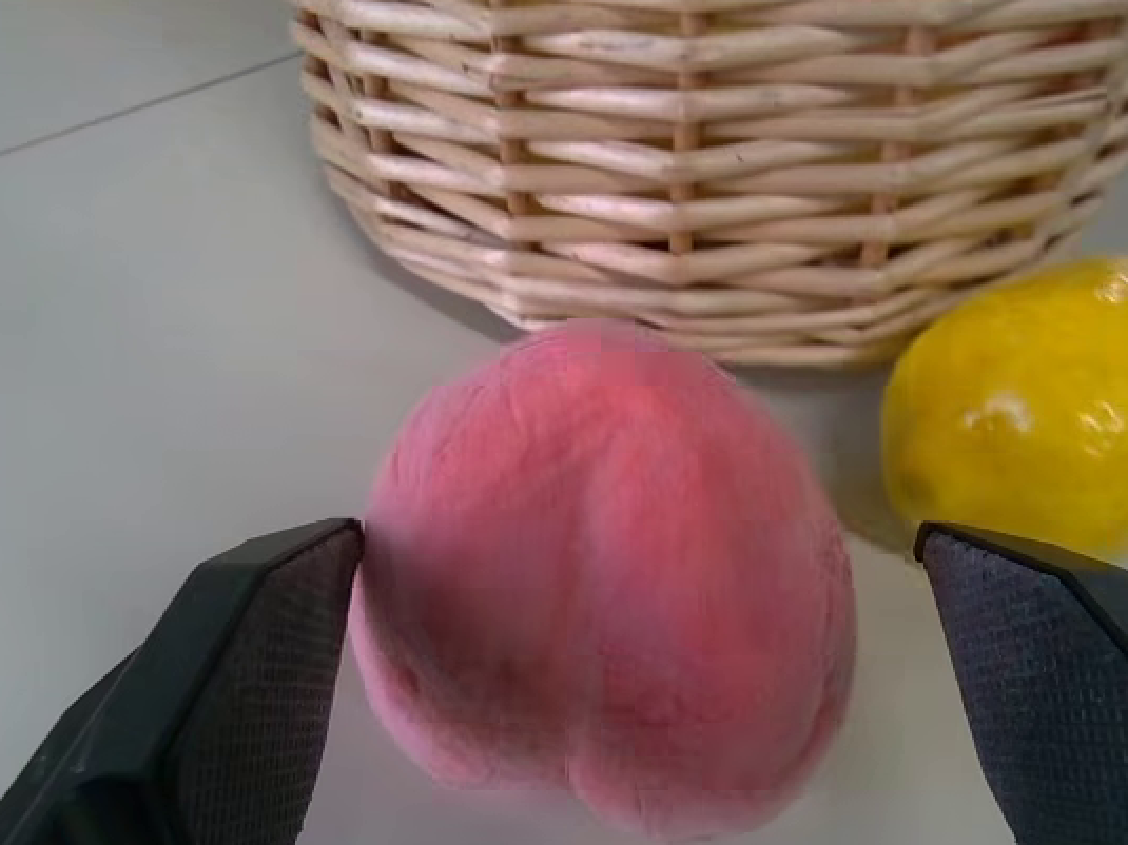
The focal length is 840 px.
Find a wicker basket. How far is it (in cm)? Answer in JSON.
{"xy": [770, 171], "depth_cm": 13.9}
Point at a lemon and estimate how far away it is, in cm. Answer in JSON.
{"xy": [1065, 411], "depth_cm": 12.5}
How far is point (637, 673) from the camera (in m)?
0.09
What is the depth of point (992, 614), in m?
0.09
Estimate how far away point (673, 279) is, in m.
0.15
